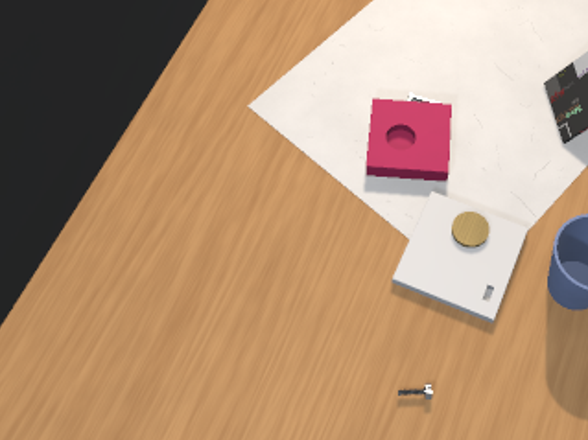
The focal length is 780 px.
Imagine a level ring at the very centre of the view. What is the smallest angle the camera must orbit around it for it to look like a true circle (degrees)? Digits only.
26

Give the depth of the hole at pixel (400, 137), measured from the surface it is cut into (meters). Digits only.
0.01

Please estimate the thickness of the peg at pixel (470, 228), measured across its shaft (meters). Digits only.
0.04

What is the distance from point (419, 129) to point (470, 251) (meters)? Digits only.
0.15

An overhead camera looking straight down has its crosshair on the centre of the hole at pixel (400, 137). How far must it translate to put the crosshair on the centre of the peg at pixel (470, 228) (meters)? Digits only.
0.13

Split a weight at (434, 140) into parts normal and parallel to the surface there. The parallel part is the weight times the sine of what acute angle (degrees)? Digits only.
0

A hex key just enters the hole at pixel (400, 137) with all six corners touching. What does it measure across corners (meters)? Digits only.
0.03

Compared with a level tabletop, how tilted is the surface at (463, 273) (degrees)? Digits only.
0

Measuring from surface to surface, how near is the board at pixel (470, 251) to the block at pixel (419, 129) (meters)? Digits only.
0.02

